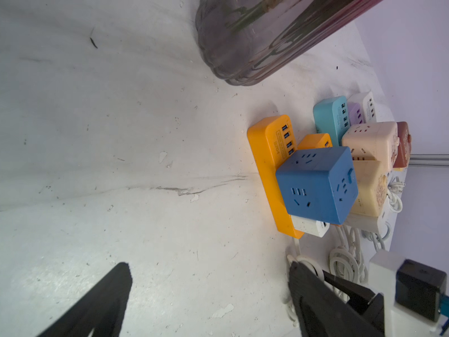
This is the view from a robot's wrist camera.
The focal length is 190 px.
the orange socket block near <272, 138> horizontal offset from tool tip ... Right: 69 millimetres.
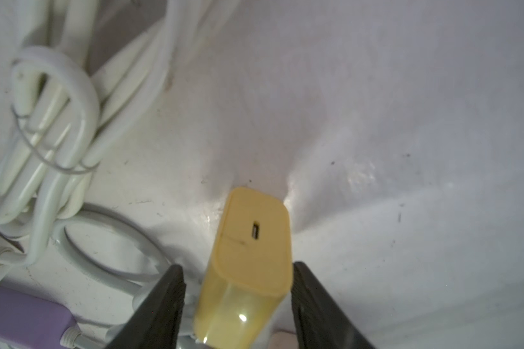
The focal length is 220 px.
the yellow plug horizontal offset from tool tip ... Right: 4 millimetres.
